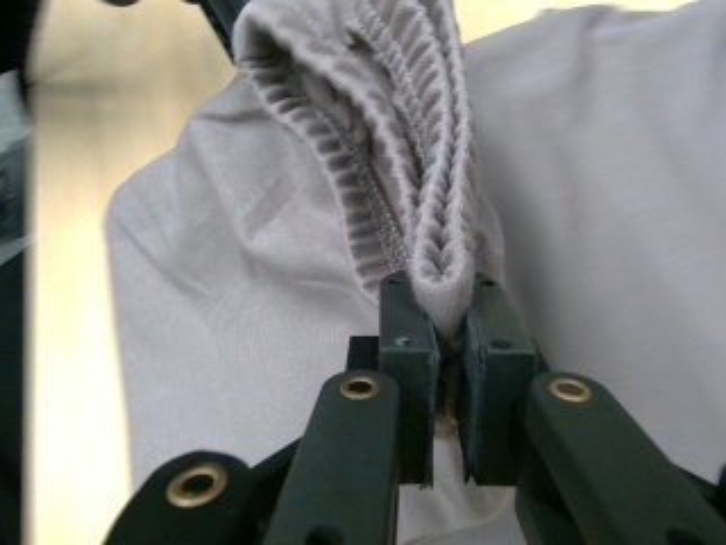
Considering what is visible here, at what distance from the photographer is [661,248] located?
19.5 cm

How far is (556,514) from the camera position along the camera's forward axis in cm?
6.4

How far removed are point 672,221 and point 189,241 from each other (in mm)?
214

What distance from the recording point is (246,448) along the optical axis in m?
0.19

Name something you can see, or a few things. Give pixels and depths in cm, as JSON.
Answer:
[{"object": "ribbed waistband", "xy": [407, 146], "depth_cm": 11.6}]

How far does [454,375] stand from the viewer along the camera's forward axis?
88 mm

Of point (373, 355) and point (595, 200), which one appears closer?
point (373, 355)

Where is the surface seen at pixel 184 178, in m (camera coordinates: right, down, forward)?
(-0.086, -0.046, 0.245)

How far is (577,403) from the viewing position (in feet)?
0.21

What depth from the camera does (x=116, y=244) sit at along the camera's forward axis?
0.25 metres

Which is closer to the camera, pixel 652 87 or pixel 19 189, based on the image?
pixel 652 87

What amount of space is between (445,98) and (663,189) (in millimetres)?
150

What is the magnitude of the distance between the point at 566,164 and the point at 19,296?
349 mm

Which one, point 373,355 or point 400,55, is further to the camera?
point 400,55

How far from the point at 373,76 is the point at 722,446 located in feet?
0.54

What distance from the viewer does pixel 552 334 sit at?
188 millimetres

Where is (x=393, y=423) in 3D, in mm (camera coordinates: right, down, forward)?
(4, 19, 63)

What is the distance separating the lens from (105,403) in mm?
212
